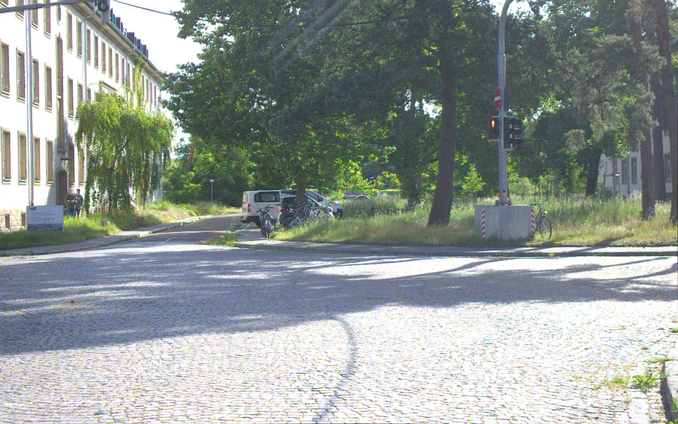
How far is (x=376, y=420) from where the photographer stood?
813cm

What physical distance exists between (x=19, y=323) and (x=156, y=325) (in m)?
1.98

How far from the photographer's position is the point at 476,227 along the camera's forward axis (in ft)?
130

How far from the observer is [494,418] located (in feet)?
27.2

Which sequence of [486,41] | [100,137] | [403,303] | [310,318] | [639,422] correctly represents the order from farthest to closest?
[100,137] → [486,41] → [403,303] → [310,318] → [639,422]

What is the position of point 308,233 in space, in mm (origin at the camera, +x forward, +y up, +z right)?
(39170, -819, -924)

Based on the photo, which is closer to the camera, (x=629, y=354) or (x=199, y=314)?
(x=629, y=354)

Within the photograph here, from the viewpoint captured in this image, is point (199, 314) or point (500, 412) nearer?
point (500, 412)

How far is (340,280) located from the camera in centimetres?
2122

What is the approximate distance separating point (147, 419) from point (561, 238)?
25361 millimetres

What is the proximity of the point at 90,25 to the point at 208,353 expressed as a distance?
57.7 metres

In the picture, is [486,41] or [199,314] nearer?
[199,314]

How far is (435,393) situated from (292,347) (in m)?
2.95

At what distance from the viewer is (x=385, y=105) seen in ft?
134

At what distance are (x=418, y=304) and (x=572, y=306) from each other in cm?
207

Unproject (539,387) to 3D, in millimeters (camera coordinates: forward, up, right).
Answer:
(9603, -1418, 1606)

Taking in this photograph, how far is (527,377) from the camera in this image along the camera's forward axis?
10.0 metres

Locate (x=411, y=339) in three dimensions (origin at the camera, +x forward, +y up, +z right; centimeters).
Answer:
(1257, -136, 78)

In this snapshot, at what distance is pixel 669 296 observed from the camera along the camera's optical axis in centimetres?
1823

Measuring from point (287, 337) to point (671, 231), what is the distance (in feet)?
71.6

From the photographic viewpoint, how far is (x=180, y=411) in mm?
8449

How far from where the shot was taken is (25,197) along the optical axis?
164 feet

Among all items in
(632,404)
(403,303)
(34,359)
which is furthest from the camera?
(403,303)
